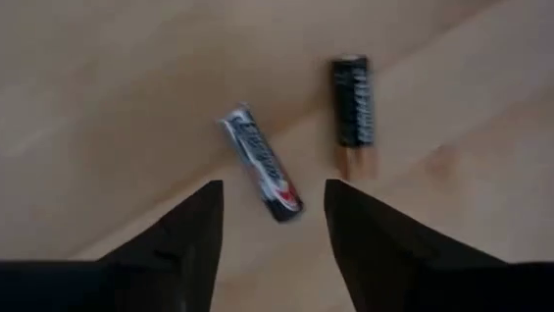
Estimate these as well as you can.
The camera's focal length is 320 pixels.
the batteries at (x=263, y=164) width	1.3 centimeters
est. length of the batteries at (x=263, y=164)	5.1 centimeters
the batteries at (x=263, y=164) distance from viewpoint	12.3 centimeters
